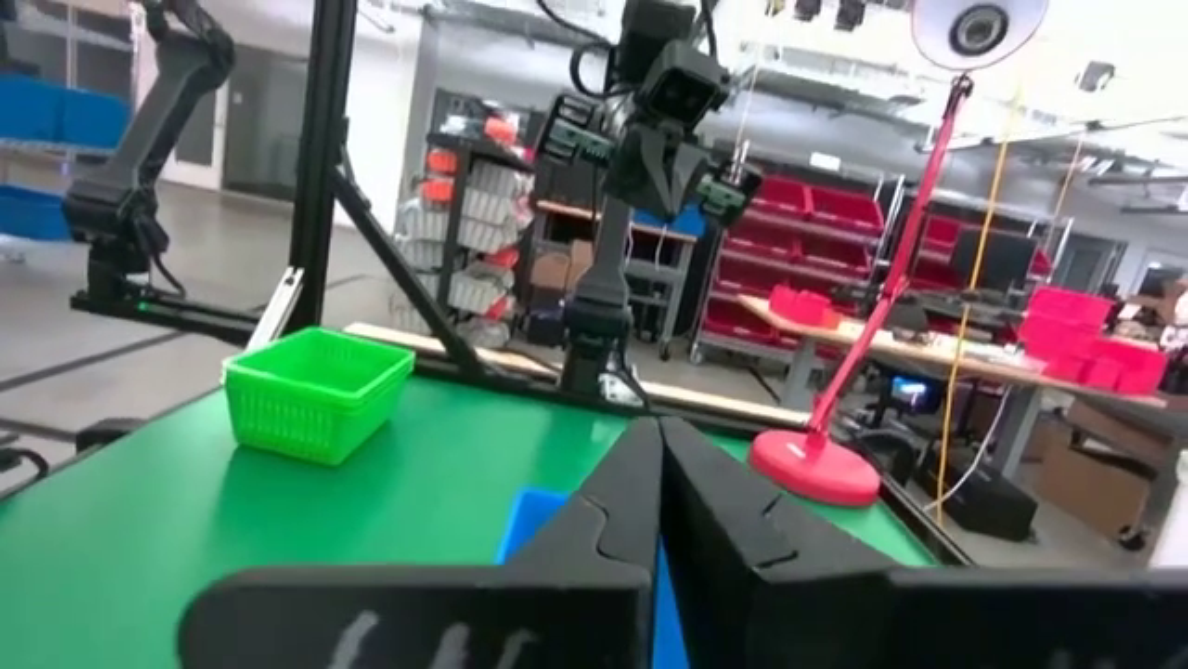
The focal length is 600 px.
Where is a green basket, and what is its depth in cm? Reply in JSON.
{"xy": [353, 372], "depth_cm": 60.7}
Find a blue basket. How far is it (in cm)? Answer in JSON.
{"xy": [539, 502], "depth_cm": 38.3}
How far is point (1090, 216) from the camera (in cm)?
456.8
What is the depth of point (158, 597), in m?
0.324
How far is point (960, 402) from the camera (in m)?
3.330
